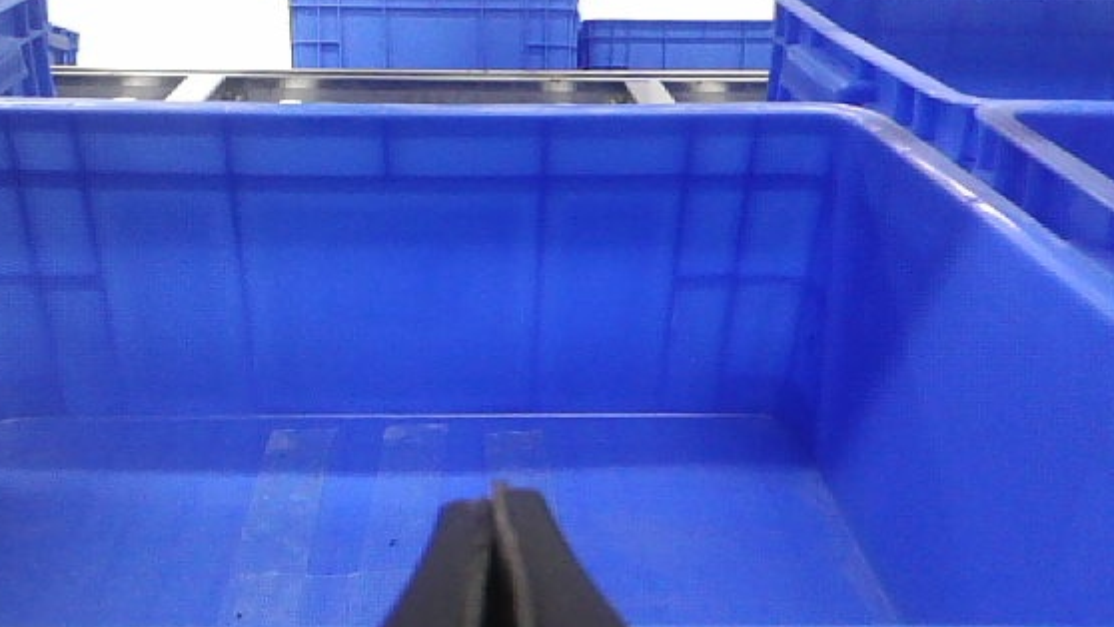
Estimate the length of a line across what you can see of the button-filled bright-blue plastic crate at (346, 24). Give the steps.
Real span ≈ 41.1 cm
Edge pixels: (292, 26), (577, 28)
Span in the image = √((577 − 292)² + (28 − 26)²) = 285 px
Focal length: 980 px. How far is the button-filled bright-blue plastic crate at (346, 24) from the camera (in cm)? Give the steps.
Distance = focal length × real span ÷ span in the image = 980 × 41.1 ÷ 285 = 141.3 cm
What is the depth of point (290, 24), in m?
1.41
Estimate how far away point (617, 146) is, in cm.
43.2
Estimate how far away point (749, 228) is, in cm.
45.2
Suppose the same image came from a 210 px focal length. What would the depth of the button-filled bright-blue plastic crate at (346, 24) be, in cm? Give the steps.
Distance = focal length × real span ÷ span in the image = 210 × 41.1 ÷ 285 = 30.3 cm
